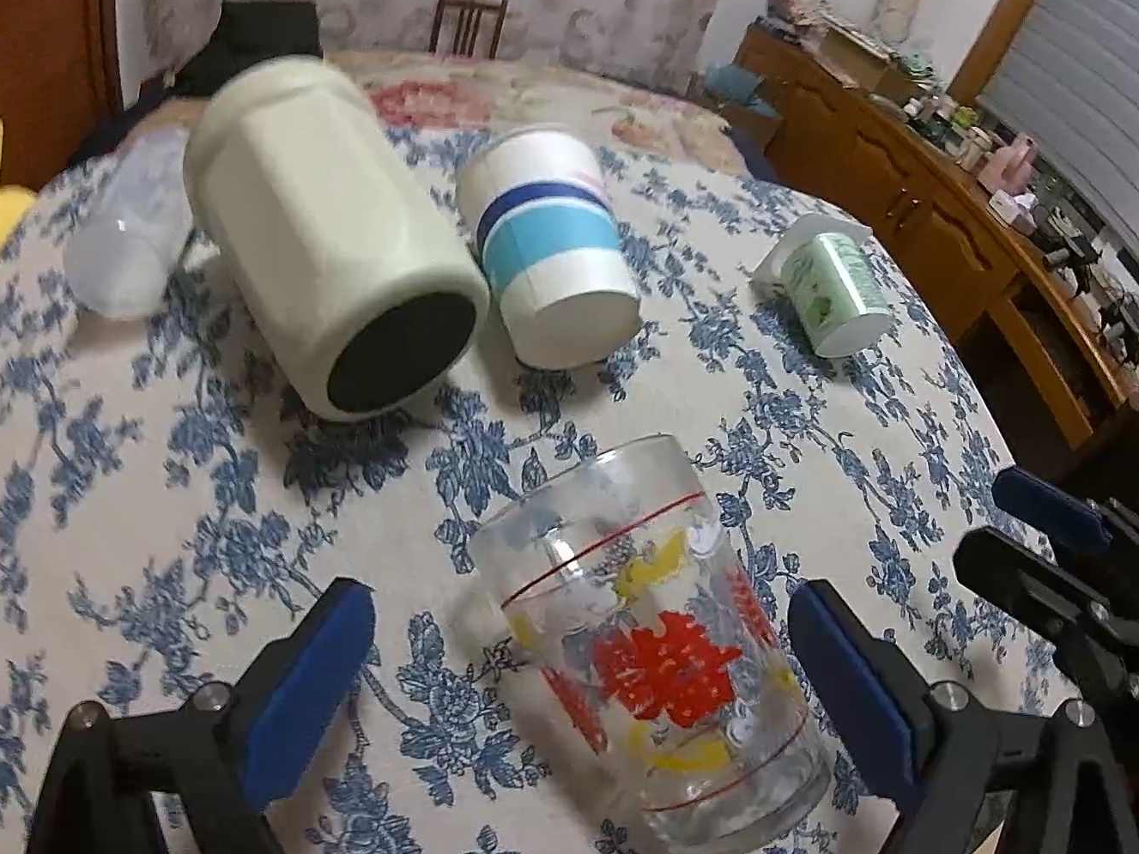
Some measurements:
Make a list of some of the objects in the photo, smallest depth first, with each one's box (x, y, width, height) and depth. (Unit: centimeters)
1. white blue paper cup: [457, 125, 183, 244], 18.0 cm
2. green white paper cup: [754, 213, 140, 145], 24.9 cm
3. wooden cabinet: [885, 185, 130, 156], 104.8 cm

